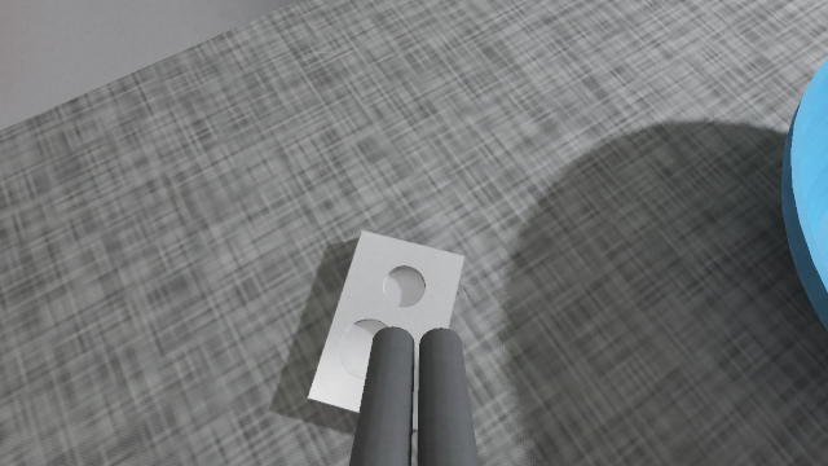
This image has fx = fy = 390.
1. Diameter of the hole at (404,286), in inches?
0.7
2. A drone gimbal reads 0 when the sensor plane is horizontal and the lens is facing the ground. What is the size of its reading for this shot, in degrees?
19
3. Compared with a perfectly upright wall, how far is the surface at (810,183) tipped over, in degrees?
51
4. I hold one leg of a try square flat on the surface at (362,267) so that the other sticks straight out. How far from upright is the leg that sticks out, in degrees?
0
